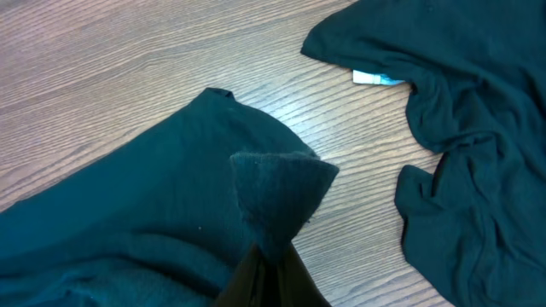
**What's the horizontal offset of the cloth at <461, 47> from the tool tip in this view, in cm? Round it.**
right 23 cm

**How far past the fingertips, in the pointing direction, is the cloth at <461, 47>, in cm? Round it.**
29 cm

